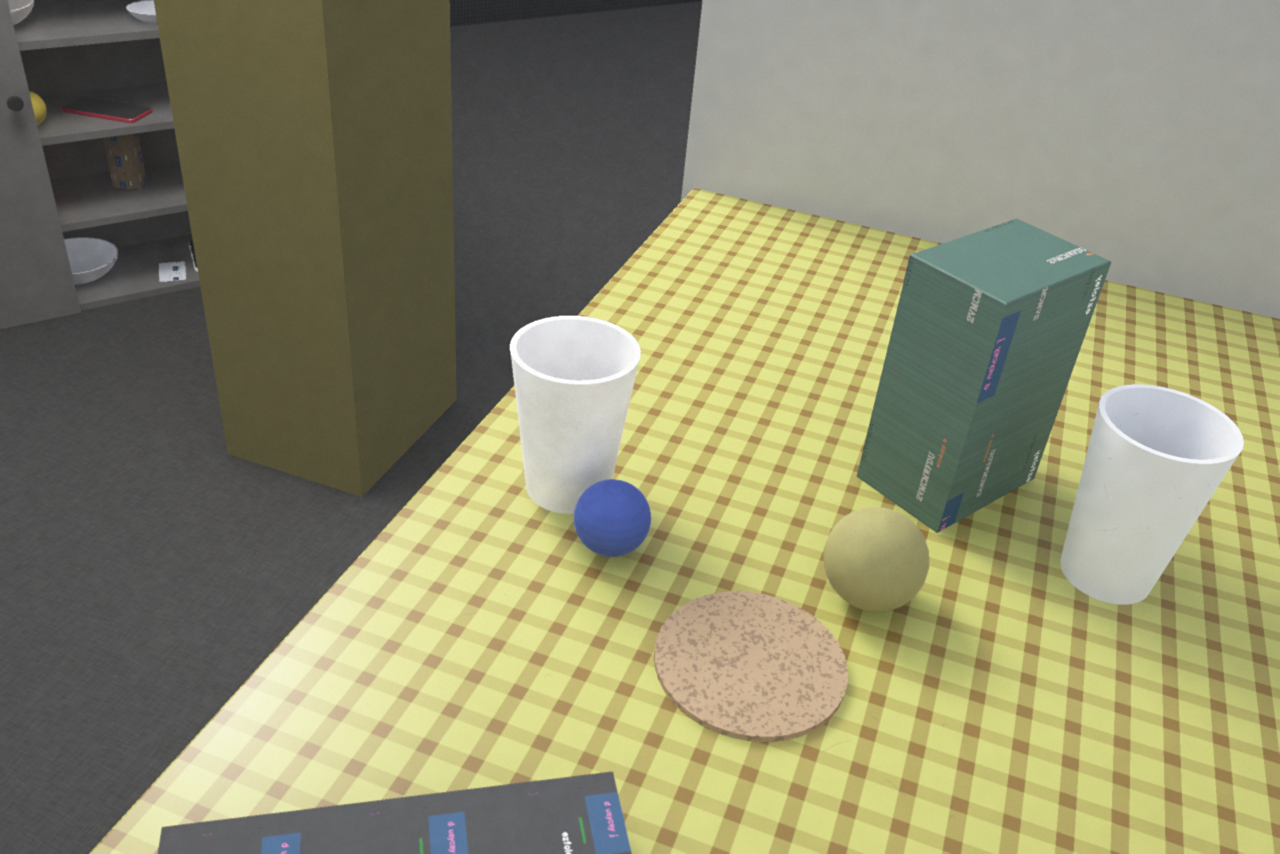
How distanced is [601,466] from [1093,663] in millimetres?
282

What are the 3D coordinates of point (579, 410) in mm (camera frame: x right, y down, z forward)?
(-32, -9, 597)

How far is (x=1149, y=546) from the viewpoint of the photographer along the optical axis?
0.592 m

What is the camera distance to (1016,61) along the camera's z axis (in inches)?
35.36

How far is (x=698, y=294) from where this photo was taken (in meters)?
0.882

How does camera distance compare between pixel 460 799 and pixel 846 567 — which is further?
pixel 846 567

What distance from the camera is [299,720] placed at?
1.683ft

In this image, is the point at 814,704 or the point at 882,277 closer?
the point at 814,704

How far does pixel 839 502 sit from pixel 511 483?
0.199 m

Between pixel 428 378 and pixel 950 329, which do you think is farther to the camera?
pixel 428 378

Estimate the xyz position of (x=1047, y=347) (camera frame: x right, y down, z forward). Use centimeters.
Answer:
(22.9, -4.5, 62.8)

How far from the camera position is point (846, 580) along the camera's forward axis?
57.8cm

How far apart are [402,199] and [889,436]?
1257 mm

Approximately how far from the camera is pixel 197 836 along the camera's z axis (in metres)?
0.429

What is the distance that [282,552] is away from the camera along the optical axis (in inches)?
69.64

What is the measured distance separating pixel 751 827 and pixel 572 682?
11.2 cm

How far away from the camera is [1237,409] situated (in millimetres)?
805
